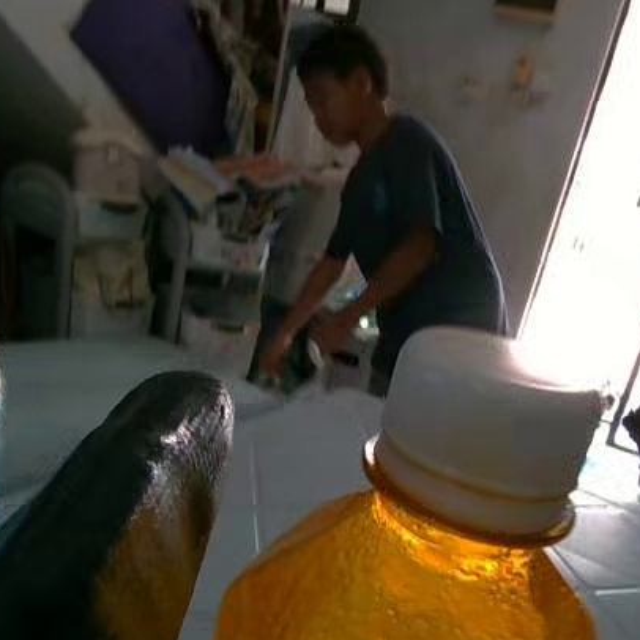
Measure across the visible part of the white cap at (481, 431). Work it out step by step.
True size ≈ 2.5 cm
Endpoints: (386, 396), (581, 468)
Size in the image = √((581 − 386)² + (468 − 396)²) = 208 px
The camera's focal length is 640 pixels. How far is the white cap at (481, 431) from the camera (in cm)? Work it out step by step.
Distance from the camera = focal length × true size ÷ size in the image = 640 × 2.5 ÷ 208 = 7.7 cm
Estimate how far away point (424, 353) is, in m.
0.082
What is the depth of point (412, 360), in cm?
8.3
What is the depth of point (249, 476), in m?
0.445
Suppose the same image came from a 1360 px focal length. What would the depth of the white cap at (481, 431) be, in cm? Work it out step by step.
Distance from the camera = focal length × true size ÷ size in the image = 1360 × 2.5 ÷ 208 = 16.3 cm
